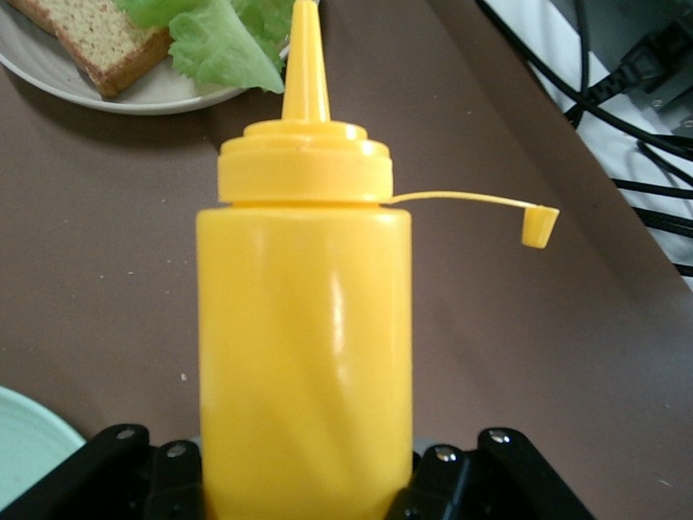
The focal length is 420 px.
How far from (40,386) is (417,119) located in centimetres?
24.9

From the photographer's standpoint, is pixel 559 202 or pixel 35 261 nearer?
pixel 35 261

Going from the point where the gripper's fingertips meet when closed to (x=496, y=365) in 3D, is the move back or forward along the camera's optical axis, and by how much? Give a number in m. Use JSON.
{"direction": "forward", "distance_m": 0.061}

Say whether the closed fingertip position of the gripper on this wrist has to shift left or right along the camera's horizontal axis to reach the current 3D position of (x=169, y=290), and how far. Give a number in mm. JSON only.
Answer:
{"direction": "left", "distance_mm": 83}

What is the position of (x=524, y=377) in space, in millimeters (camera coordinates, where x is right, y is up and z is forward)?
(95, -62, 225)

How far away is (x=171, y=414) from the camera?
0.666ft

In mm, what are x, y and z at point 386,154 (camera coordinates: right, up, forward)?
(8, 23, 91)

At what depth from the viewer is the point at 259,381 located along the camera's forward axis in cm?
7.9

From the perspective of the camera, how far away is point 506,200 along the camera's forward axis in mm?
247

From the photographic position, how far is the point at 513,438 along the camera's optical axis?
0.10 m

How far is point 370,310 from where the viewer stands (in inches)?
3.25

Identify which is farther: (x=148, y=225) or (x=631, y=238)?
(x=631, y=238)

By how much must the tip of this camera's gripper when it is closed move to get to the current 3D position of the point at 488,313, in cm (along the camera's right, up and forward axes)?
(8.8, 3.1, 6.8)

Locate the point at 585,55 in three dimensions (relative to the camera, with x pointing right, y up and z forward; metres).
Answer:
(0.144, 0.126, 0.253)

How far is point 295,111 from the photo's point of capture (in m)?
0.09

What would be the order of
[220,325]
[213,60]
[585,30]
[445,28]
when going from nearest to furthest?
[220,325]
[213,60]
[585,30]
[445,28]

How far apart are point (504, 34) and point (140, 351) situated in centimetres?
29.6

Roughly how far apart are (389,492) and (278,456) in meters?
0.03

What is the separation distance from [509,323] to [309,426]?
0.18 meters

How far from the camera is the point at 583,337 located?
234mm

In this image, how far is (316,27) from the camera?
94 millimetres

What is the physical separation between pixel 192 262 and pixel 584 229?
22.8cm

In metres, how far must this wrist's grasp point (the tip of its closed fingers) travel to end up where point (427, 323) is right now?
0.09

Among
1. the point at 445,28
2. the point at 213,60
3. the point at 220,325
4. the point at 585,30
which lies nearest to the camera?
the point at 220,325

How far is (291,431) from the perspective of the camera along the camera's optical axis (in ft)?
0.27

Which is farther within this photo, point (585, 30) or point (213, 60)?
point (585, 30)
